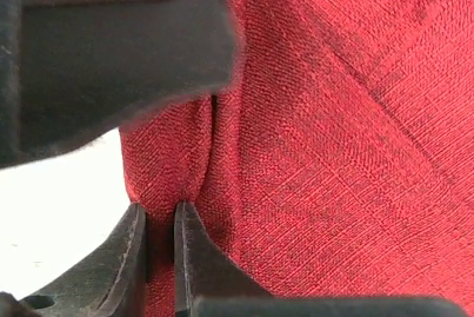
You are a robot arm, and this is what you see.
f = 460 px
Is the dark red napkin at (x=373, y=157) inside 2in of the manipulator's finger tips? True or false?

False

